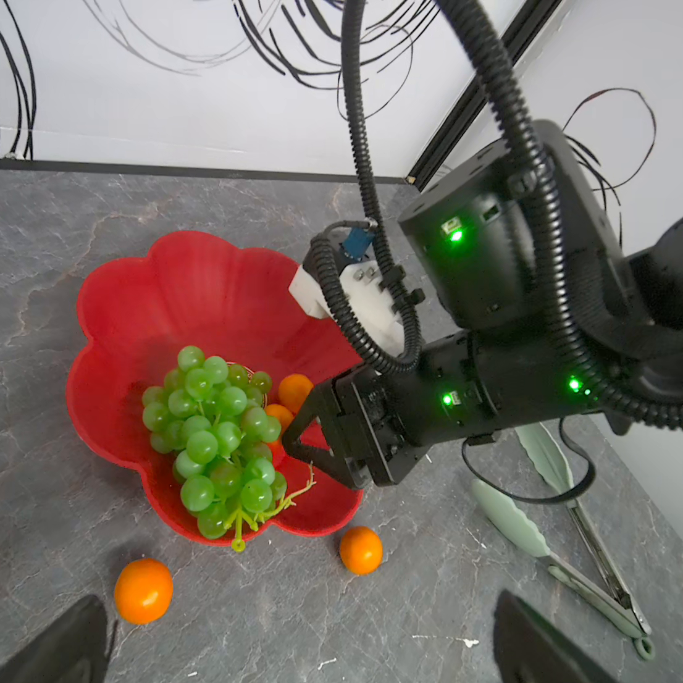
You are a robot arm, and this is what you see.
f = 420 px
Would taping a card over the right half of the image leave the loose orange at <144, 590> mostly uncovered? yes
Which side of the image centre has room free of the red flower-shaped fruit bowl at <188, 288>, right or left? right
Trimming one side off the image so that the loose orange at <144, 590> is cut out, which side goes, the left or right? left
